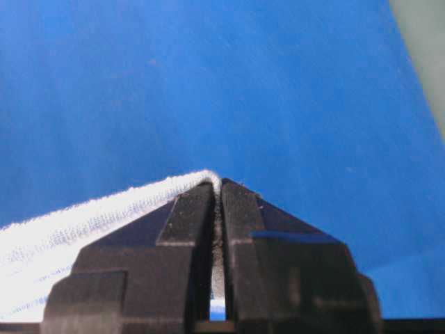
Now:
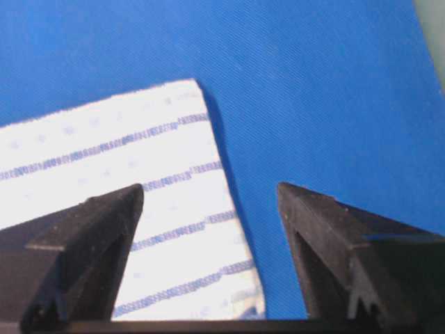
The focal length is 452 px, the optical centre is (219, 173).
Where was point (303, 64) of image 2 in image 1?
[283, 45]
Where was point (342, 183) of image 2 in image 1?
[322, 148]
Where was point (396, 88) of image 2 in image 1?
[368, 63]
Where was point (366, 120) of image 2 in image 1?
[342, 92]
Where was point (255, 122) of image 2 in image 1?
[242, 97]
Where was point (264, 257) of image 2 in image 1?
hidden
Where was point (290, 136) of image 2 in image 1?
[273, 108]
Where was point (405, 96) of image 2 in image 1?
[376, 70]
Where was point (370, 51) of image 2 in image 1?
[344, 31]
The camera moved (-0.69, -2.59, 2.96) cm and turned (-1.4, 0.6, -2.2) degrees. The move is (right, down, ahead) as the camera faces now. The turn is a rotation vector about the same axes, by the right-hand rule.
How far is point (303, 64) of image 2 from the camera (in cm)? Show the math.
In image 1: (283, 45)
Lens distortion: small
Corrected for the turn = (283, 45) rotated by (1.4, -0.6, 2.2) degrees = (284, 36)
Shift in y = 36 - 64 = -28 px
Pixels from centre = 36 - 173 = -137 px
Depth = (focal length * move down - pixels from centre * move ahead) / shift = (452 * (-2.59) - (-137) * 2.96) / (-28) = (-1170.68 - (-405.52)) / (-28) = -765.16 / (-28) = 27.3 cm
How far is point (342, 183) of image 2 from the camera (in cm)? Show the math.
In image 1: (322, 148)
Lens distortion: small
Corrected for the turn = (322, 148) rotated by (1.4, -0.6, 2.2) degrees = (318, 141)
Shift in y = 141 - 183 = -42 px
Pixels from centre = 141 - 173 = -32 px
Depth = (focal length * move down - pixels from centre * move ahead) / shift = (452 * (-2.59) - (-32) * 2.96) / (-42) = (-1170.68 - (-94.72)) / (-42) = -1075.96 / (-42) = 25.6 cm
